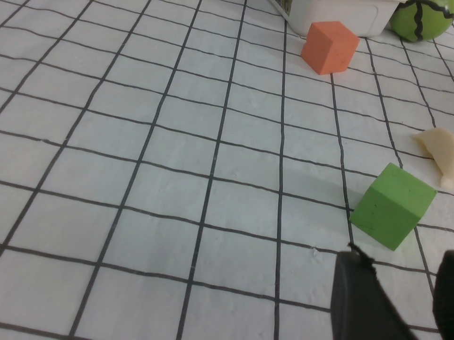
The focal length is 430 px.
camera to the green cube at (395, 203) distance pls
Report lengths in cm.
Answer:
26.3cm
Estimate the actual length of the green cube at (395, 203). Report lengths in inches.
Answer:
1.9in
